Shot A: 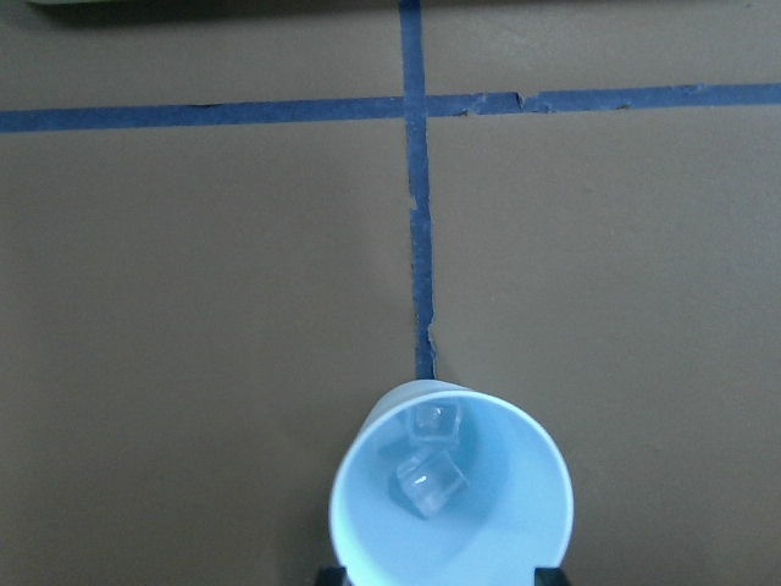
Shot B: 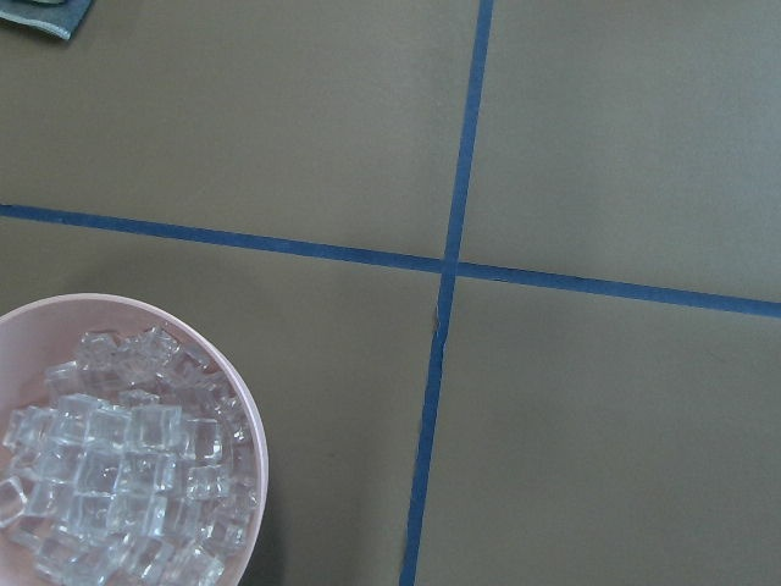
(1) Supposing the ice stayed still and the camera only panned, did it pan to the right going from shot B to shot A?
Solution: No.
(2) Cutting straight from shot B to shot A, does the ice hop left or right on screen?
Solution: Right.
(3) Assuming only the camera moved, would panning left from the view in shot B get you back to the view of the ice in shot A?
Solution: Yes.
